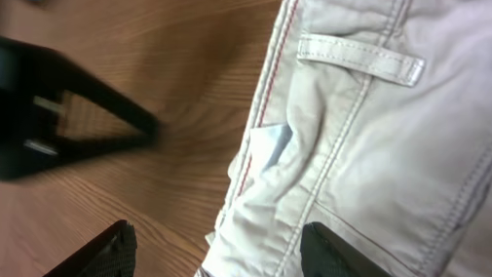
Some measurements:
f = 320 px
Measured from the fingertips, the cloth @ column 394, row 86 is 15.0 cm away.
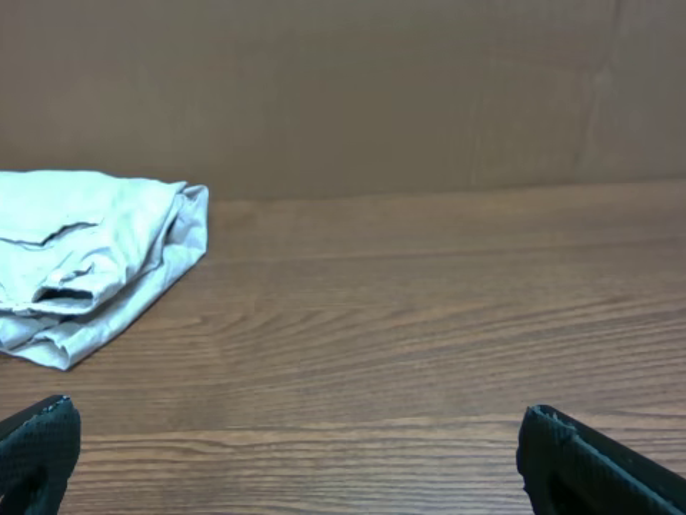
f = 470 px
Measured from the fingertips, the cloth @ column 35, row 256 is 41.2 cm away.
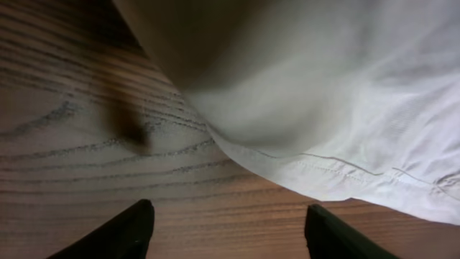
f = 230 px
Measured from the fingertips, the pale cloth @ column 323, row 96 is 6.9 cm away.
